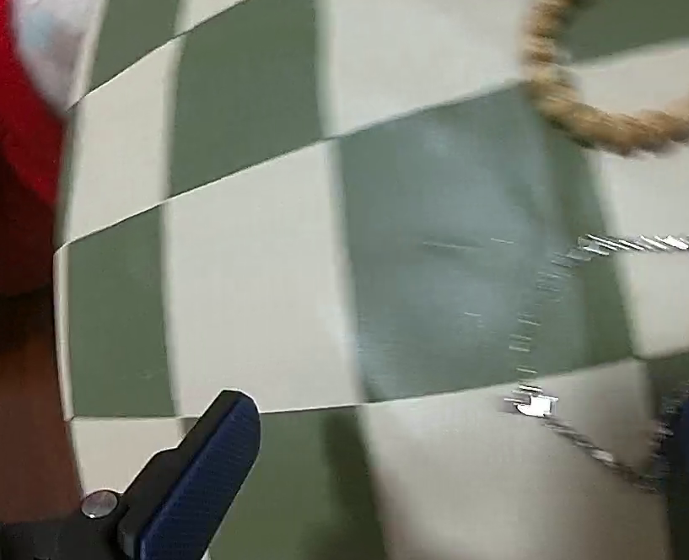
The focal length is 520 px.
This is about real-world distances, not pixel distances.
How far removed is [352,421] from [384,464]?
1.4 cm

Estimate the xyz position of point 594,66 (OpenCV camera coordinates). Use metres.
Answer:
(0.063, -0.056, 0.115)

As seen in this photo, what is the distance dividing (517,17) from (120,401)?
0.191 metres

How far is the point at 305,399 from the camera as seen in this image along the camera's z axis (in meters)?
0.145

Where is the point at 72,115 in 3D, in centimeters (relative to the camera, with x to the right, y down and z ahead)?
(-14.6, -7.9, 23.4)

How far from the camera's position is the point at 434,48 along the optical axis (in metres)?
0.139

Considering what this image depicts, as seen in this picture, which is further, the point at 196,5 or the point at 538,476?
the point at 196,5

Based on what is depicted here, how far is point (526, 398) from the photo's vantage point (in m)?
0.115

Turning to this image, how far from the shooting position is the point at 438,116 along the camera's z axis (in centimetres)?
13.5

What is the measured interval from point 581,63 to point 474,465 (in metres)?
0.108

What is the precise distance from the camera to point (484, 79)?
13.0 centimetres

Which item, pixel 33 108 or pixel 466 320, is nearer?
pixel 466 320

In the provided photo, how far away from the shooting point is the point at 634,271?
10.6 cm

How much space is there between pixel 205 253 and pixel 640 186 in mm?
133

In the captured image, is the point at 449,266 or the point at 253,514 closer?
the point at 449,266

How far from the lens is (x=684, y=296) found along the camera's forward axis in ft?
0.326

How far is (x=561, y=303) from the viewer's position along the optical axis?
11.4 centimetres
